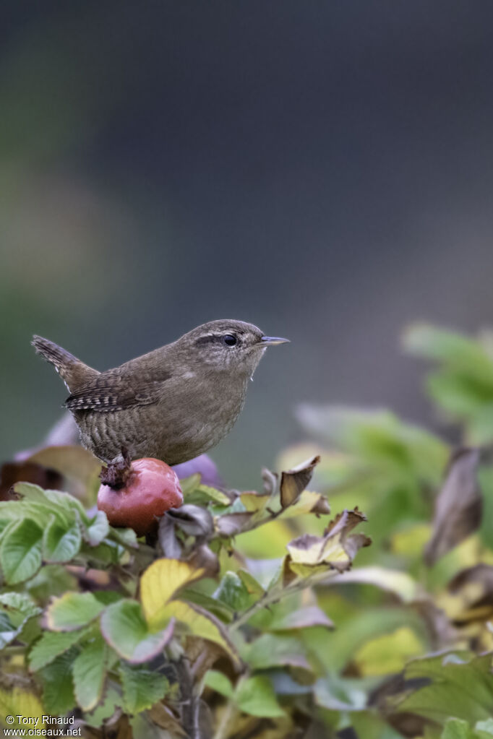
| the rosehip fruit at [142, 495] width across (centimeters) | 2.3 |
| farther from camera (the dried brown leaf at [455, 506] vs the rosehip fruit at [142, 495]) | dried brown leaf |
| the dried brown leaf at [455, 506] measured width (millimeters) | 18 |
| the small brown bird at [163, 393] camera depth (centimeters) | 42.5 |
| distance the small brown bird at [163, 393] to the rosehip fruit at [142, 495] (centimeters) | 5.3 |
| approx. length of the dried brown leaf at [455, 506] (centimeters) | 4.7 |
